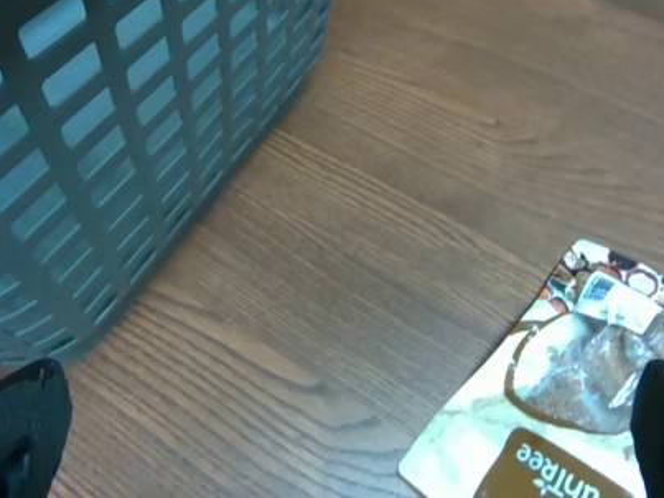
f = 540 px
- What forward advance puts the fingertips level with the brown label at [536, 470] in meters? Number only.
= 0.128
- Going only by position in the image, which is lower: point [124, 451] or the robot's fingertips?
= point [124, 451]
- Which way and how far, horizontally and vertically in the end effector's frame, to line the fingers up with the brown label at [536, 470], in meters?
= 0.107 right, then 0.190 down
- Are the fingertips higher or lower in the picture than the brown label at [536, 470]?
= higher
